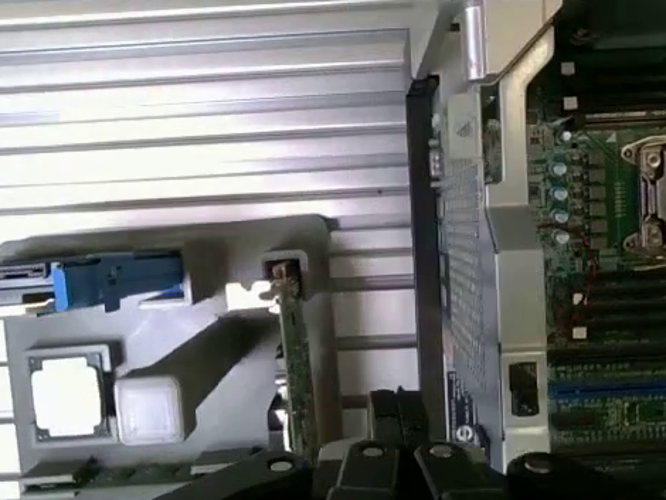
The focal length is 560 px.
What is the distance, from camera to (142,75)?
369mm

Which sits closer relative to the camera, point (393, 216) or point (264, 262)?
point (264, 262)

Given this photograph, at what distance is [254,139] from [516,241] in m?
0.218

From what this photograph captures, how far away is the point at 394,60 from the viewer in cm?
35.6

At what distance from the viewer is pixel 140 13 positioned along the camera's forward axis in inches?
14.49

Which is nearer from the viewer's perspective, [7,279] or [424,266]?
[7,279]

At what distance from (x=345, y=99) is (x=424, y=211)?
89 millimetres

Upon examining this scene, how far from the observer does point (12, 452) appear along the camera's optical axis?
1.256 ft

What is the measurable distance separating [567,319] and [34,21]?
15.54 inches

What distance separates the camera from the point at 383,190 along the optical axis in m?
0.360

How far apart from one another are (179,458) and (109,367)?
7.5 cm

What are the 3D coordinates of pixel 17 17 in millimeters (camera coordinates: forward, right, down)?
(374, -209, -154)

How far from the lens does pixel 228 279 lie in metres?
0.364

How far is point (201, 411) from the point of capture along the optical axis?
0.368m

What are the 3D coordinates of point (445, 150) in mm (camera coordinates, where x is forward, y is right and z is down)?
(295, 60, -53)

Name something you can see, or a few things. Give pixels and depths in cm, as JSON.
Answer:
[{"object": "ram", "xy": [128, 476], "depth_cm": 37.0}]

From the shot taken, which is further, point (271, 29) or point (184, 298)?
point (271, 29)

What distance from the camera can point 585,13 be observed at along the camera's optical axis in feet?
0.905
